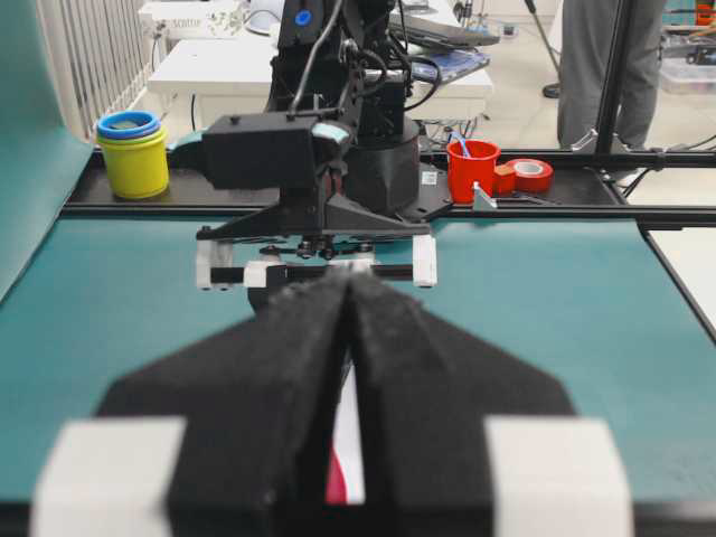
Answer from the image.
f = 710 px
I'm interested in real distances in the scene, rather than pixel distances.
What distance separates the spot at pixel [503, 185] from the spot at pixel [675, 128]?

258.2 centimeters.

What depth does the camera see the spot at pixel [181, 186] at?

87.8 centimeters.

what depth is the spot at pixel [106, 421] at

6.2 centimeters.

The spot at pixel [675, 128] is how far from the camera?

308.0 centimeters.

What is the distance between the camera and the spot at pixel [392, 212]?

78.7 centimeters.

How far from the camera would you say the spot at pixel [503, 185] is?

86.9 centimeters.

